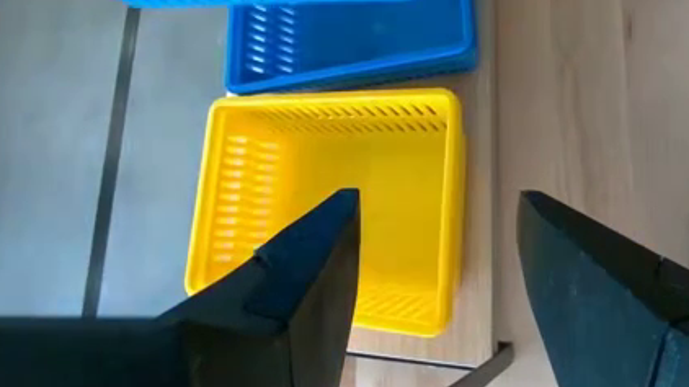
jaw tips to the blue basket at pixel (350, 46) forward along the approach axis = 27.0 centimeters
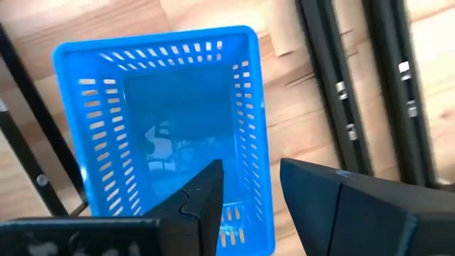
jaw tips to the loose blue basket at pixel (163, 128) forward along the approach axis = 9.0 centimeters
